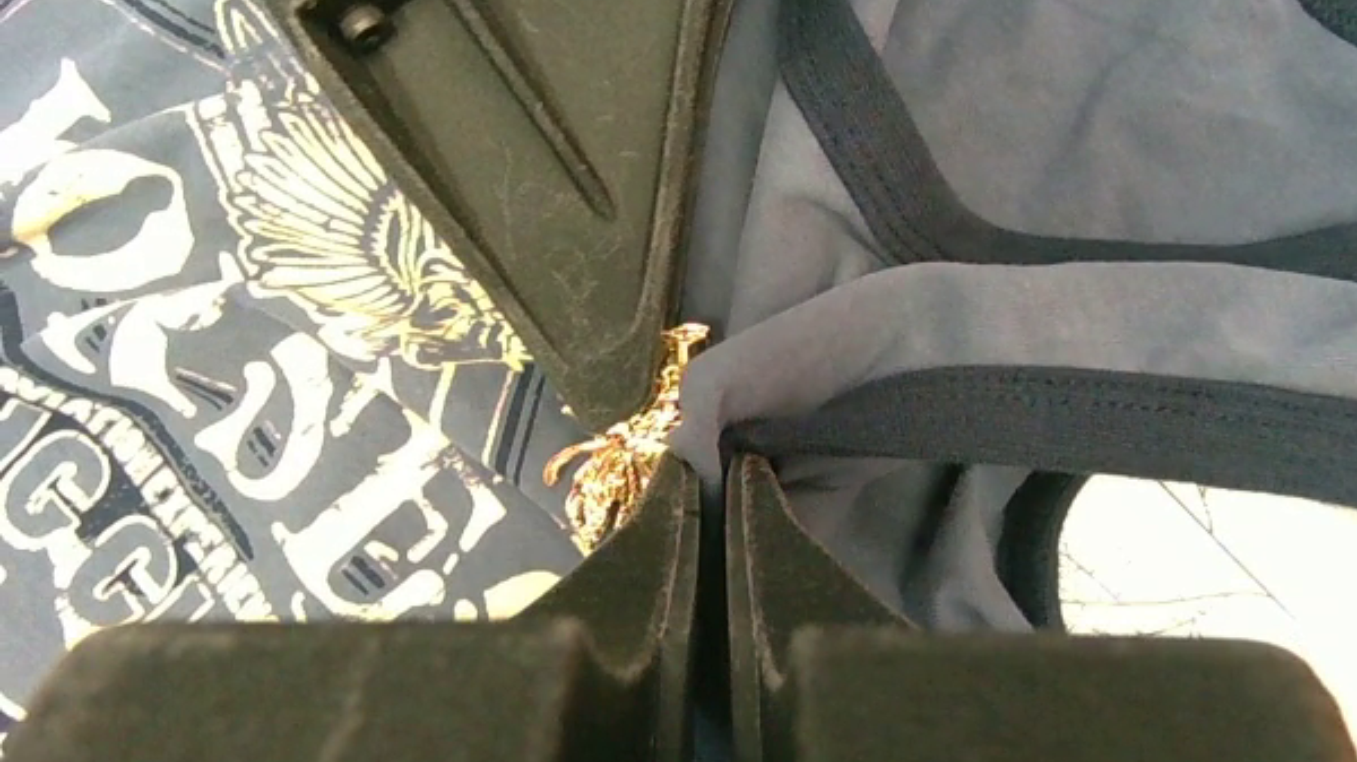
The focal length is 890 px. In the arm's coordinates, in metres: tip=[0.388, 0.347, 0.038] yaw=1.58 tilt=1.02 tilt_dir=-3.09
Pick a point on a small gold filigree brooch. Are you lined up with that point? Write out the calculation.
Small gold filigree brooch: at (604, 471)
Spot straight below the gripper: (724, 469)
Gap right in the picture ≈ -0.019 m
Gap up in the picture ≈ -0.001 m
Picture right, in the arm's axes = (cos(yaw), sin(yaw)) = (cos(1.58), sin(1.58)) = (-0.009, 1.000)
Picture up, in the arm's axes = (-sin(yaw), cos(yaw)) = (-1.000, -0.009)
Move = gap right × picture right + gap up × picture up = -0.019 × (-0.009, 1.000) + (-0.001) × (-1.000, -0.009) = (0.001, -0.019) m
Goal = tip + move = (0.388, 0.347) + (0.001, -0.019) = (0.389, 0.328) m
Distance to move = √(0.001² + (-0.019)²) = 0.019 m
Lined up (within 0.02 m)? 0.019 < 0.02, so yes
